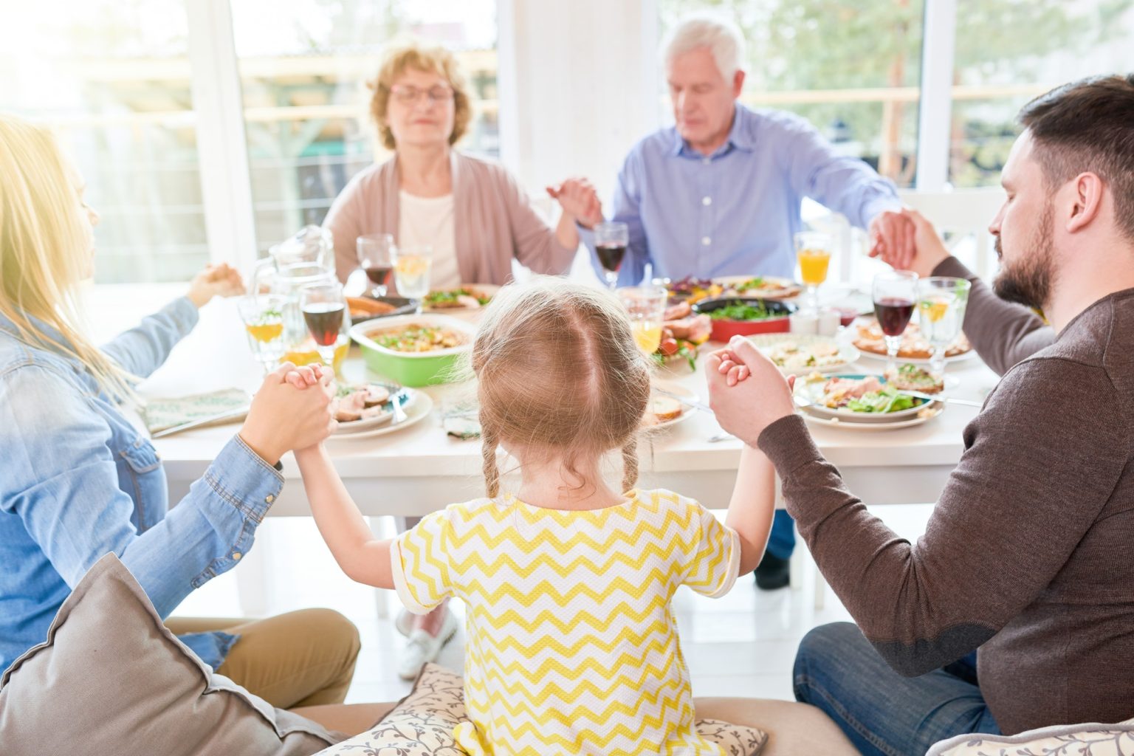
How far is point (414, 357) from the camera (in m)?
1.771
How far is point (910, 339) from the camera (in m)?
1.864
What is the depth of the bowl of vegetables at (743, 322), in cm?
201.2
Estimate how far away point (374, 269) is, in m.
2.283
